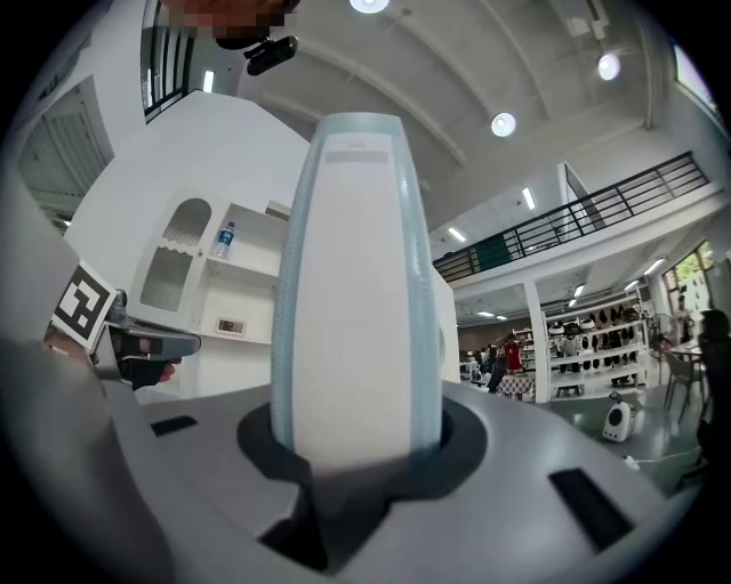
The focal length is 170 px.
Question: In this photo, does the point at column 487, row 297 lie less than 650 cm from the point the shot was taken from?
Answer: Yes

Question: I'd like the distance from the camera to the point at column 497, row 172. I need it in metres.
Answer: The range from the camera to the point at column 497, row 172 is 3.479 m.

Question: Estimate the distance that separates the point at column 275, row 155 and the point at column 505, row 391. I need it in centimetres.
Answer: The distance from the point at column 275, row 155 to the point at column 505, row 391 is 491.7 cm.

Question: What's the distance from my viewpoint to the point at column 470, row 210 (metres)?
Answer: The range from the camera to the point at column 470, row 210 is 4.333 m.

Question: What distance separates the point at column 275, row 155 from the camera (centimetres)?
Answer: The camera is separated from the point at column 275, row 155 by 117.7 cm.

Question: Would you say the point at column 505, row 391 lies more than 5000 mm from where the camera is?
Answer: No

